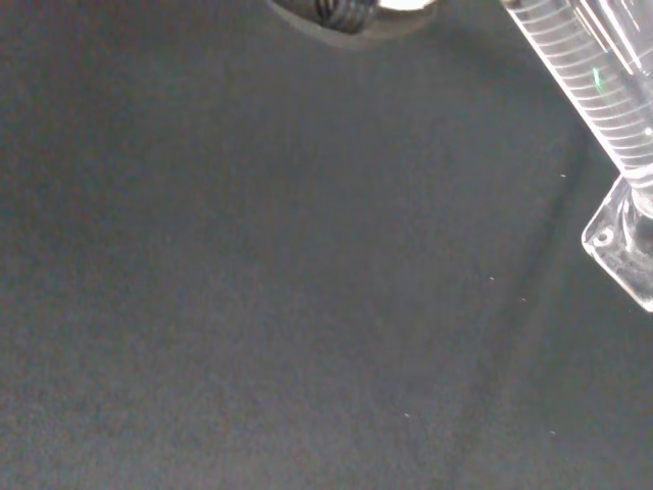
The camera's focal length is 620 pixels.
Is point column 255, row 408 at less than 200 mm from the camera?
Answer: No.
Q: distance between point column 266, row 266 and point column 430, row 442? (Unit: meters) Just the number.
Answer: 0.104
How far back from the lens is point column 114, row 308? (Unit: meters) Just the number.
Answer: 0.235
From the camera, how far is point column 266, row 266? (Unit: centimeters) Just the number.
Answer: 24.9
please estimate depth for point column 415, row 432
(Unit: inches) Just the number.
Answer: 10.5
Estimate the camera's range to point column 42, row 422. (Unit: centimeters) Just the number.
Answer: 22.9
